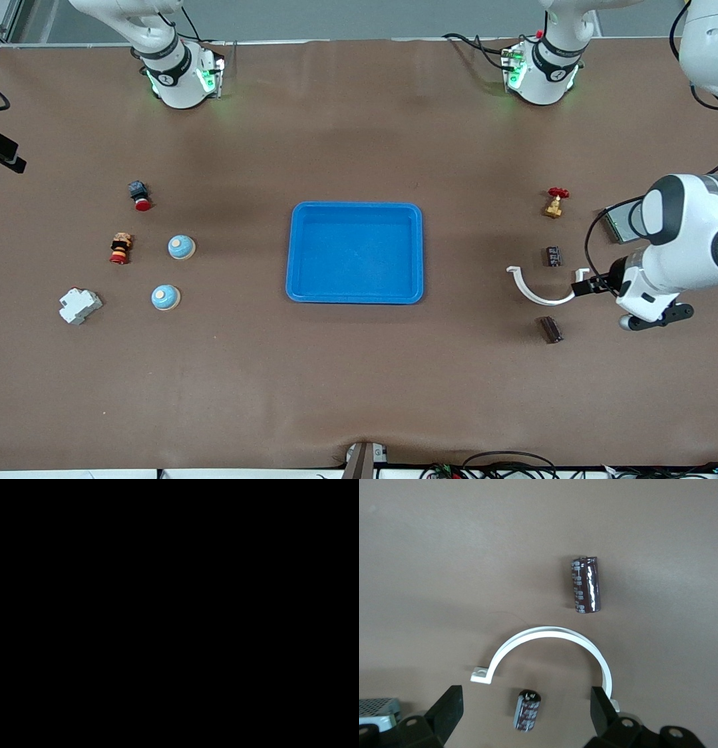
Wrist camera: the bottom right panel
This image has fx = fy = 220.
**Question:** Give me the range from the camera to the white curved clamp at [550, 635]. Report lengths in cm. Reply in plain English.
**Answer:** In this image, the depth of the white curved clamp at [550, 635] is roughly 26.0 cm.

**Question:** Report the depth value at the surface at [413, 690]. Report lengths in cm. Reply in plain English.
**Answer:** Along the camera's viewing axis, the surface at [413, 690] is 30.4 cm out.

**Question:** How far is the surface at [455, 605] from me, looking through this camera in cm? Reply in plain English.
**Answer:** The surface at [455, 605] has a depth from the camera of 27.4 cm.

